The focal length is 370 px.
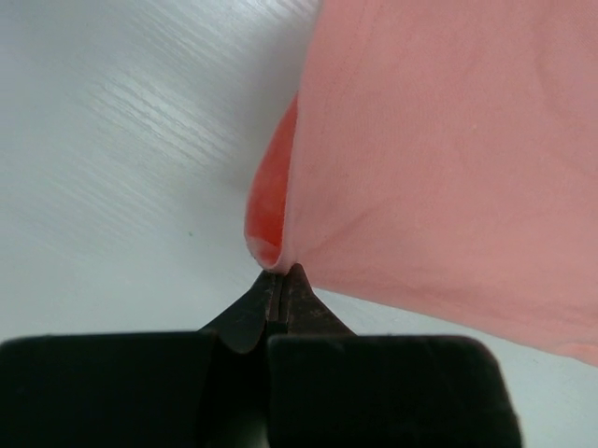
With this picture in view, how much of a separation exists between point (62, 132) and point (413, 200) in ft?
0.51

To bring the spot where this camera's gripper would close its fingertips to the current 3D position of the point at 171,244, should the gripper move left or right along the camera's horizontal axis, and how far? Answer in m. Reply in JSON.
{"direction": "left", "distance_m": 0.058}

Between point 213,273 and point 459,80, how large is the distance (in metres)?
0.14

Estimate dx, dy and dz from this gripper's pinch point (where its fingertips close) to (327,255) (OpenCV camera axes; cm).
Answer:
(1.8, -0.4, 2.3)

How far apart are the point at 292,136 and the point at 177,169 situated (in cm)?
5.5

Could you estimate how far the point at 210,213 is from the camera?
174 mm

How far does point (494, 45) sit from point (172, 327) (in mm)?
203

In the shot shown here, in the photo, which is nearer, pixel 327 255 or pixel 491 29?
pixel 491 29

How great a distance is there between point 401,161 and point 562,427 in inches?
9.76

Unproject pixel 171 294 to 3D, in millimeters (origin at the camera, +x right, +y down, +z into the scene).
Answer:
(-69, 34, 193)

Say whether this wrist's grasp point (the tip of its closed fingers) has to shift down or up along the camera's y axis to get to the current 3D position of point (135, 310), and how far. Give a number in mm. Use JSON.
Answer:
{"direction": "down", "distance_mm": 27}

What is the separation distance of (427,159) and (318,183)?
48 millimetres

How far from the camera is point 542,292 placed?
0.642 ft

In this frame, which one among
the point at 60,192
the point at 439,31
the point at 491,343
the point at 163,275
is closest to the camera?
the point at 439,31

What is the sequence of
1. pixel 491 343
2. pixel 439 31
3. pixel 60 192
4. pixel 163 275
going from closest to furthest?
pixel 439 31
pixel 60 192
pixel 163 275
pixel 491 343

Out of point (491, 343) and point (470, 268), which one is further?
point (491, 343)

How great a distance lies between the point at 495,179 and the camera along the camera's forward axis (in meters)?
0.17

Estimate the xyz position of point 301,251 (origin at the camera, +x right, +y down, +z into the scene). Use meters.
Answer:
(0.000, 0.010, 0.171)

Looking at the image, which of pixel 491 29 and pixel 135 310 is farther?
pixel 135 310

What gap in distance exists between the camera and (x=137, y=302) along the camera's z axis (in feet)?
0.64

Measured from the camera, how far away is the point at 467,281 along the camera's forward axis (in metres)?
0.19

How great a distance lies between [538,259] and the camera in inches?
7.32

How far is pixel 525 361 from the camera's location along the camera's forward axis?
23.0 cm

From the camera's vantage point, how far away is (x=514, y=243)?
0.18 meters

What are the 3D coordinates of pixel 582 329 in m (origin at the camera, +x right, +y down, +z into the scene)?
(0.166, 0.059, 0.214)

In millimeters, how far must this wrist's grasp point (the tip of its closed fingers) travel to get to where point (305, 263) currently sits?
26

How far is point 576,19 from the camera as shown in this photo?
5.54 inches
